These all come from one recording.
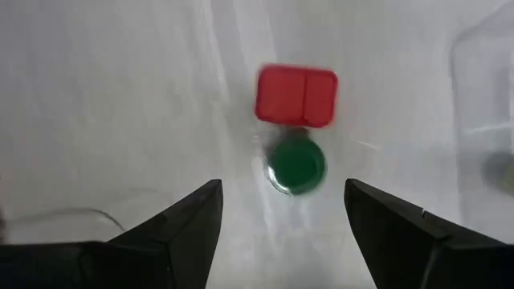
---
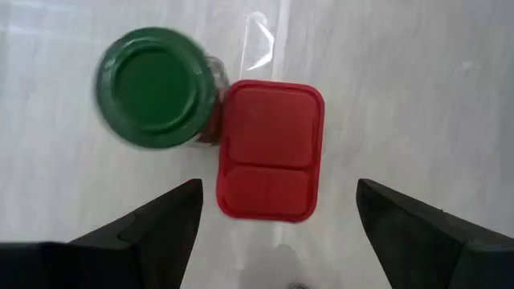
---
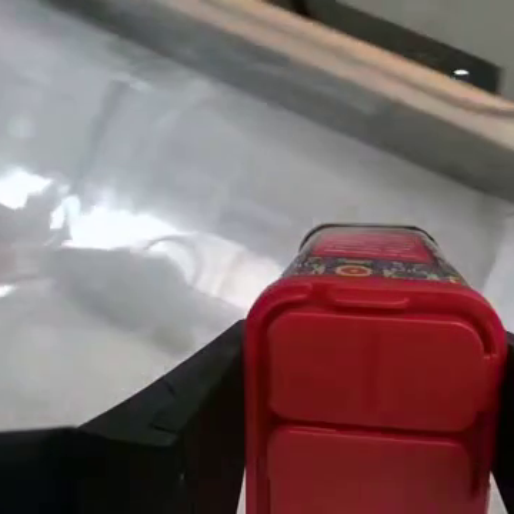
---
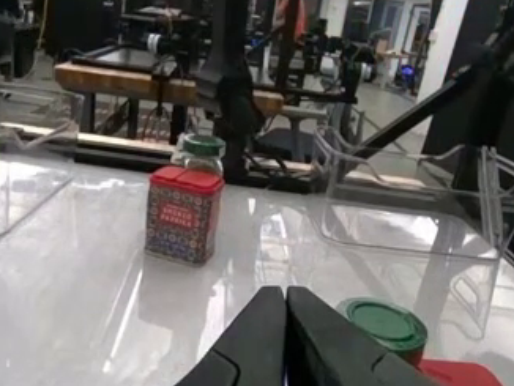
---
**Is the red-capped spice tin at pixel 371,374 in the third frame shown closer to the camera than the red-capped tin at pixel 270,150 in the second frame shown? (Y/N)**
Y

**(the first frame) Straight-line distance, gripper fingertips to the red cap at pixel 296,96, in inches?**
4.7 in

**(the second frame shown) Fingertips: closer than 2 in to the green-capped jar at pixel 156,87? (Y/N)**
N

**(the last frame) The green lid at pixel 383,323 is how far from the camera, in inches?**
9.4 in

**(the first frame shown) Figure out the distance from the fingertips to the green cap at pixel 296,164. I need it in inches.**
3.3 in

